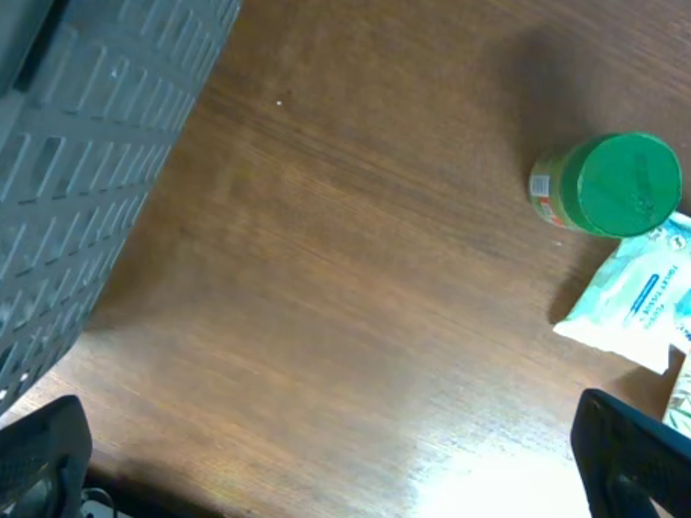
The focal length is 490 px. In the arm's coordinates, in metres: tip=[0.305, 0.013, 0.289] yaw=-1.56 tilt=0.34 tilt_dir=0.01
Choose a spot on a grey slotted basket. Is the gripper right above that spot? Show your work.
Grey slotted basket: at (0, 170)
Going straight down, the gripper lands at: (333, 247)
Gap right in the image ≈ -0.103 m
Gap up in the image ≈ 0.049 m
Image right, in the arm's axes = (cos(yaw), sin(yaw)) = (cos(-1.56), sin(-1.56)) = (0.011, -1.000)
Image up, in the arm's axes = (-sin(yaw), cos(yaw)) = (1.000, 0.011)
Move = gap right × image right + gap up × image up = -0.103 × (0.011, -1.000) + 0.049 × (1.000, 0.011) = (0.048, 0.104) m
Goal = tip + move = (0.305, 0.013) + (0.048, 0.104) = (0.353, 0.117) m
Distance to move = √(0.048² + 0.104²) = 0.115 m
Lined up (within 0.02 m)? 0.115 ≥ 0.02, so no
